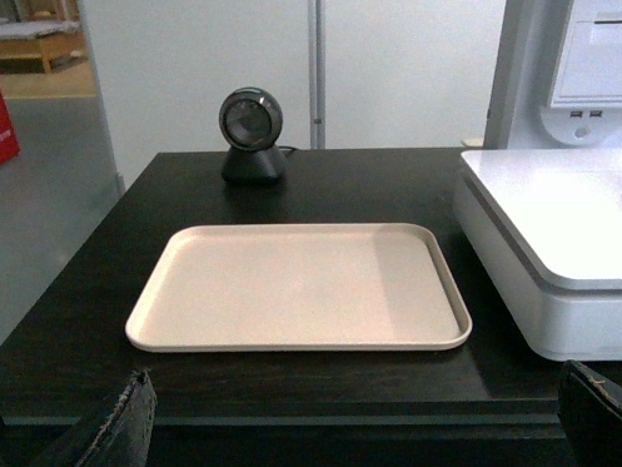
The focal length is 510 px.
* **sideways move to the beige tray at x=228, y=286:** 8.8 cm left
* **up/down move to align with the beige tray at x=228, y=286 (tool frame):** 21.1 cm down
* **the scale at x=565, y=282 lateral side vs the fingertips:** right
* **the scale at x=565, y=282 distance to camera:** 35.6 cm
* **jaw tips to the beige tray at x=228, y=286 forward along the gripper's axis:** 35.9 cm
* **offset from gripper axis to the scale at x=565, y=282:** 17.4 cm right, then 12.1 cm down
